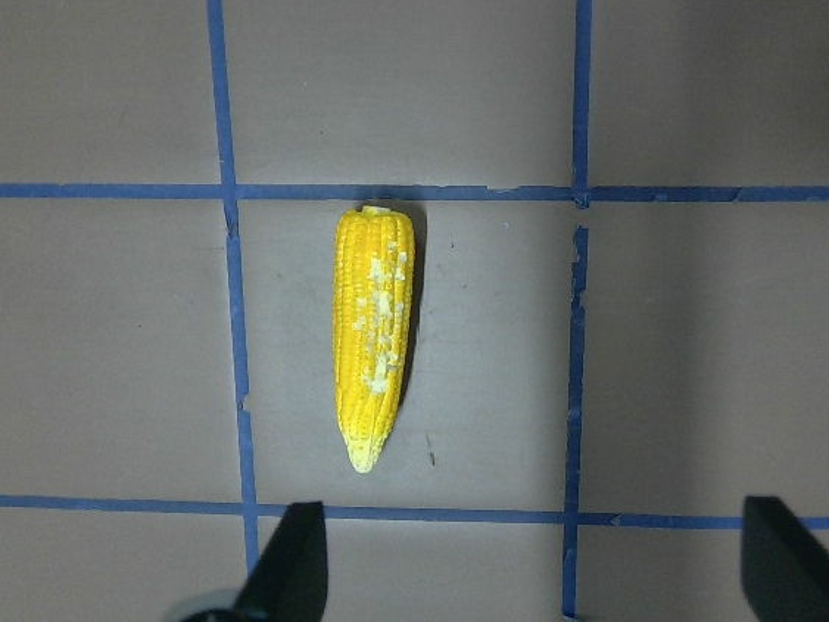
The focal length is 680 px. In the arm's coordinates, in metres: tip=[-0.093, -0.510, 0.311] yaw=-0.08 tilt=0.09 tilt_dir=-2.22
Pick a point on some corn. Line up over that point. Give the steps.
Corn: at (374, 257)
Spot straight below the gripper: (516, 270)
Offset right in the image ≈ -0.090 m
Offset up in the image ≈ 0.017 m
Image right, in the arm's axes = (cos(yaw), sin(yaw)) = (cos(-0.08), sin(-0.08)) = (0.997, -0.080)
Image up, in the arm's axes = (-sin(yaw), cos(yaw)) = (0.080, 0.997)
Move = offset right * image right + offset up * image up = -0.090 * (0.997, -0.080) + 0.017 * (0.080, 0.997) = (-0.088, 0.024) m
New position = tip + move = (-0.093, -0.510) + (-0.088, 0.024) = (-0.181, -0.486) m
Distance to move = sqrt((-0.088)^2 + 0.024^2) = 0.091 m
Lined up already (within 0.02 m)? 0.091 >= 0.02, so no
